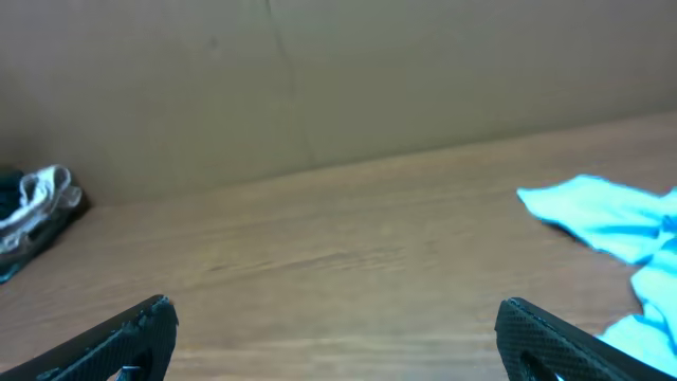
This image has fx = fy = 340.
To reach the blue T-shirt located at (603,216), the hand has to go right.
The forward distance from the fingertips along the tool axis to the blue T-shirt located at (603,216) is 237 mm.
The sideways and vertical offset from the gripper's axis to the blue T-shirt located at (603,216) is 275 mm right and 100 mm down.
